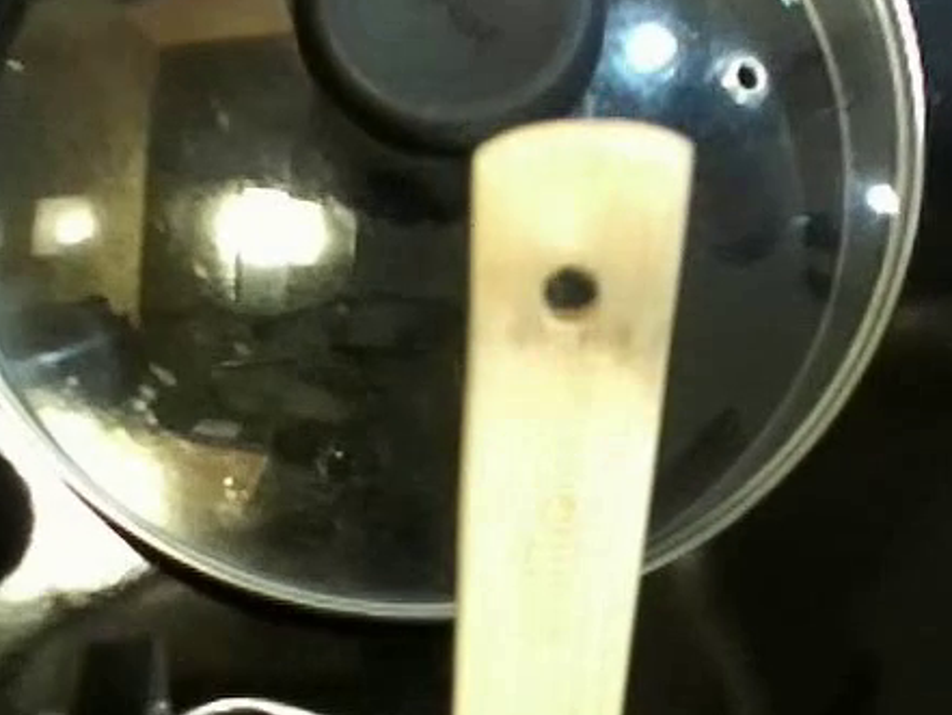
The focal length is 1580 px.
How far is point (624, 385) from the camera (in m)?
0.199
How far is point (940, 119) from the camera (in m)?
0.367
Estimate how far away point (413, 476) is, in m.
0.341
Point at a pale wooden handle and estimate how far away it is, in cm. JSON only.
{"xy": [581, 186], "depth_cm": 19.0}
